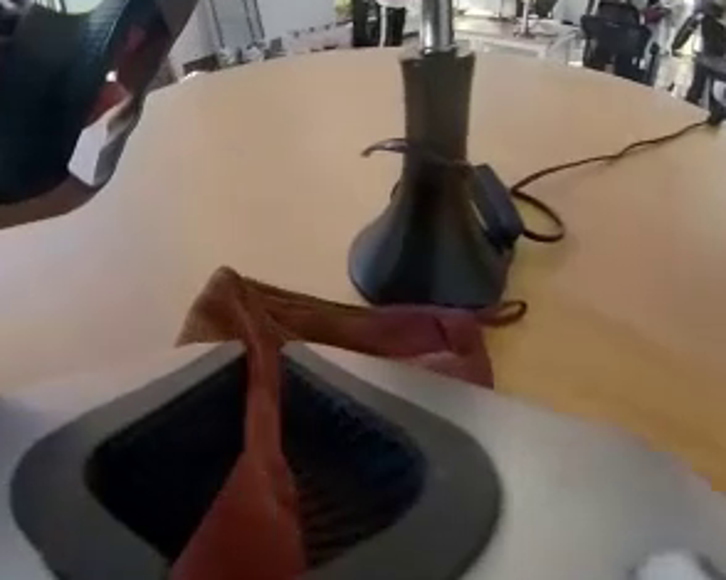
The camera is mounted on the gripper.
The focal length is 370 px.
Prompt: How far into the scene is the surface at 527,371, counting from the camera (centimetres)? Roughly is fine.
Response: 20

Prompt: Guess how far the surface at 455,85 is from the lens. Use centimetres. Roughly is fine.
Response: 15

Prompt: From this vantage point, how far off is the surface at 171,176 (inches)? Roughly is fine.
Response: 12

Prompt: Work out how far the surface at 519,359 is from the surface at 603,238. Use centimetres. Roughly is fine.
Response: 14

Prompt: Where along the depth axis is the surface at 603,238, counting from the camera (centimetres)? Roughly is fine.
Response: 27

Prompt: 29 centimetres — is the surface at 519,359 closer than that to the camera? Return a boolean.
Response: true

